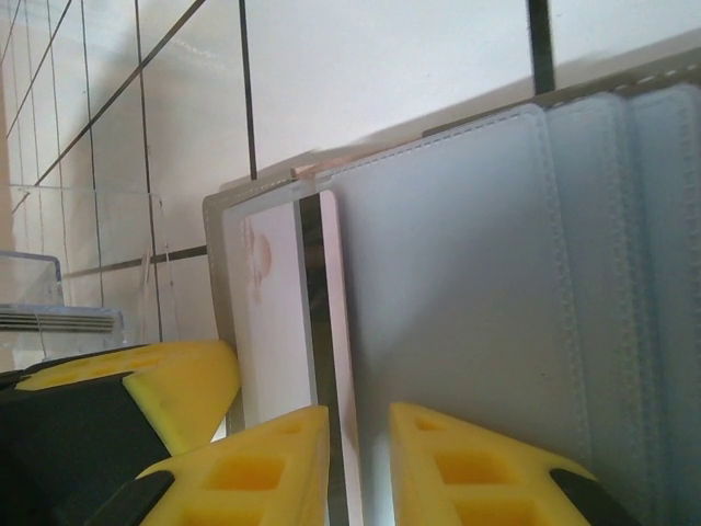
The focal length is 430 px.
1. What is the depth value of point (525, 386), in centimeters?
roughly 8 centimeters
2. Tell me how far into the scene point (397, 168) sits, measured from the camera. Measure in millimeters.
roughly 96 millimeters
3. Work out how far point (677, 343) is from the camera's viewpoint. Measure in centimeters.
roughly 6 centimeters
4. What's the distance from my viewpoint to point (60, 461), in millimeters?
roughly 113 millimeters
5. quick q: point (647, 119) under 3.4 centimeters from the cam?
no
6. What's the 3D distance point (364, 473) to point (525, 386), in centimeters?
roughly 5 centimeters
